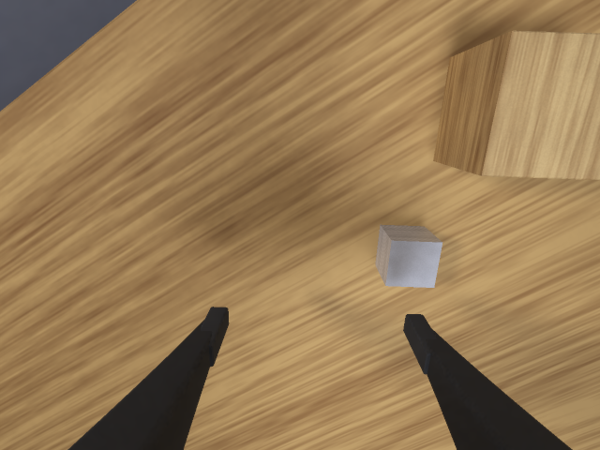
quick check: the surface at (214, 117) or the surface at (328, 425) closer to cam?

The surface at (214, 117).

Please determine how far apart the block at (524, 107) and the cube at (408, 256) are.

9.1 cm.

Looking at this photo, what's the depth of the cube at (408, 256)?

18.6 cm.

